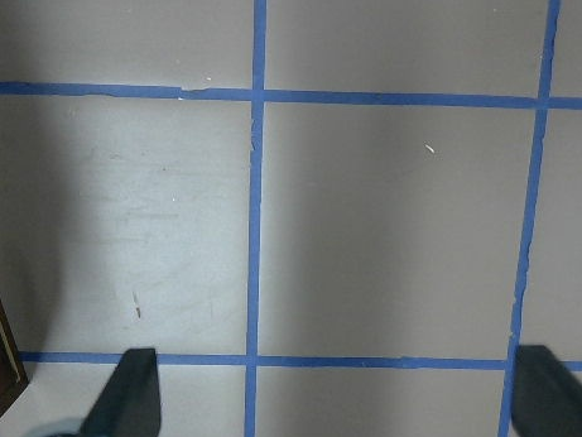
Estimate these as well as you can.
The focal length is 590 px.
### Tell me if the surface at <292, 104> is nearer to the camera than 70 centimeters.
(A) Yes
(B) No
(A)

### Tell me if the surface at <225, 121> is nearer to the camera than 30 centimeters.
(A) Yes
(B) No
(B)

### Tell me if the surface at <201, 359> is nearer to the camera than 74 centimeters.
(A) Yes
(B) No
(A)

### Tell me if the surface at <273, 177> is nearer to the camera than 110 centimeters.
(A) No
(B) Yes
(B)

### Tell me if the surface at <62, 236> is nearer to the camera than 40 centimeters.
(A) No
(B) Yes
(A)

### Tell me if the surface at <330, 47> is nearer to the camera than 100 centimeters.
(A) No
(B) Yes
(B)

